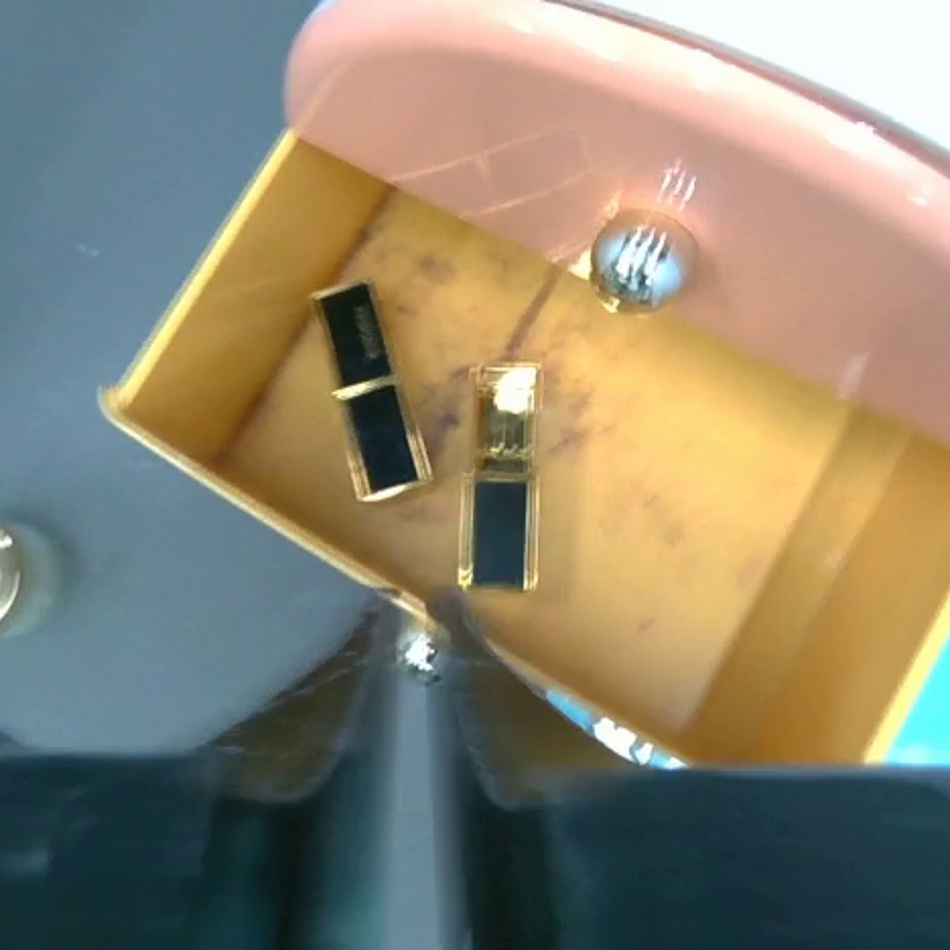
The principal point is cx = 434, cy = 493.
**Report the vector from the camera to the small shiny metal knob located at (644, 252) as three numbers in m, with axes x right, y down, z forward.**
0.045, -0.052, 0.171

